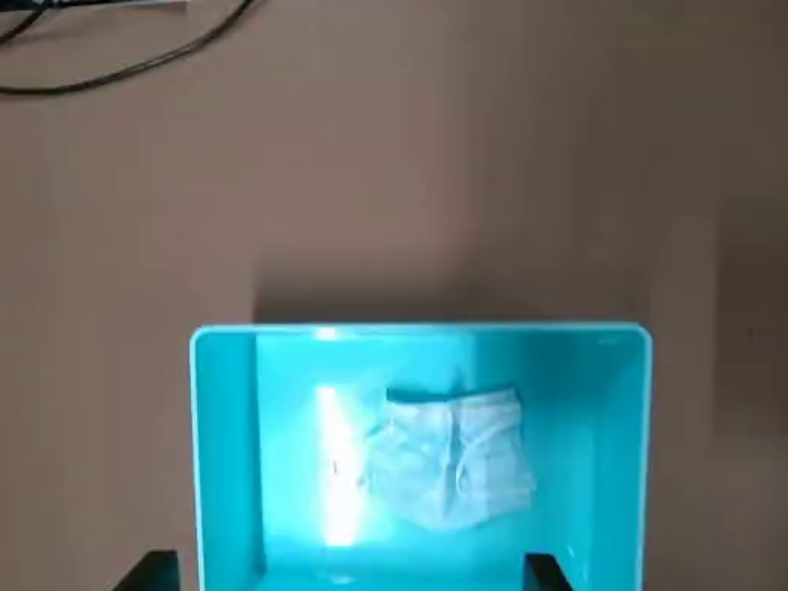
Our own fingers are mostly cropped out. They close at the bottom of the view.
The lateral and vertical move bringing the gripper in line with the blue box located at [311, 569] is sixty-six millimetres left and one hundred seventy-six millimetres down.
